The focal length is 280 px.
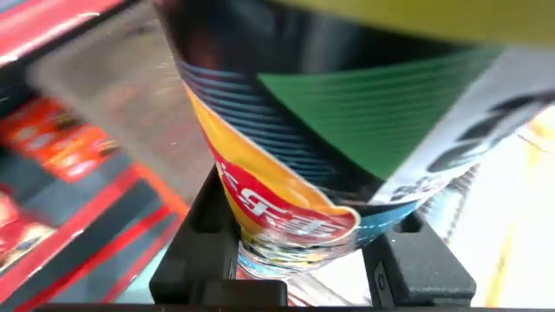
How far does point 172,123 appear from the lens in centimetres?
42.5

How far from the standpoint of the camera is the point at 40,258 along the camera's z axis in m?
0.642

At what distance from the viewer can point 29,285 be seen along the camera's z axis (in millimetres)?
677

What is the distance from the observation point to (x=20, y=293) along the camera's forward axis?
2.152 feet

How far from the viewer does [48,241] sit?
2.135 ft

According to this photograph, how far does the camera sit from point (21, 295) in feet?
2.165

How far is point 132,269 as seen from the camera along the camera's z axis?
973 millimetres
